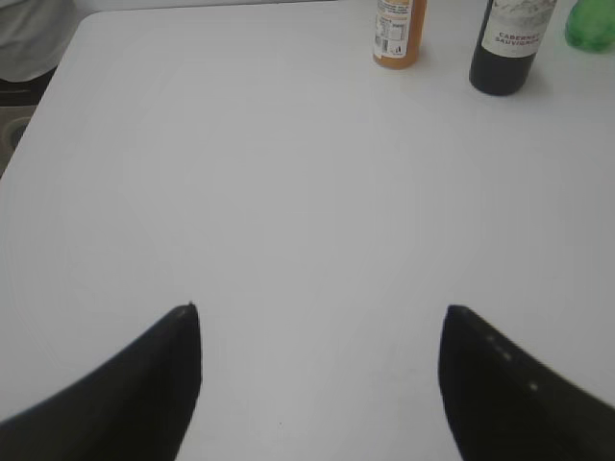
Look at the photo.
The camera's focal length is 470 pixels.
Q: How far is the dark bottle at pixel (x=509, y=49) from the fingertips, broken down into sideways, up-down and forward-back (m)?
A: Estimate: 0.177 m to the right, 0.061 m up and 0.356 m forward.
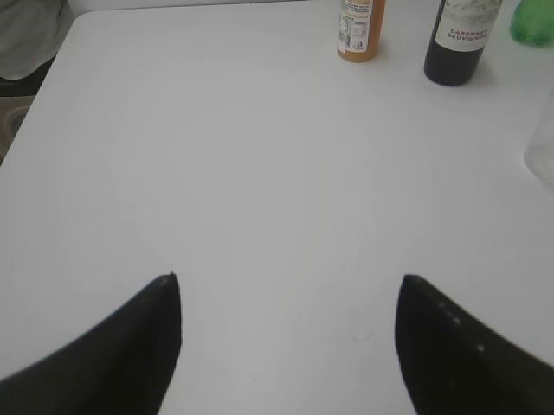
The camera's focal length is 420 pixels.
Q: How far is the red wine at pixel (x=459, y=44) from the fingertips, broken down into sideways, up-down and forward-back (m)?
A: Estimate: 0.177 m to the right, 0.061 m up and 0.357 m forward.
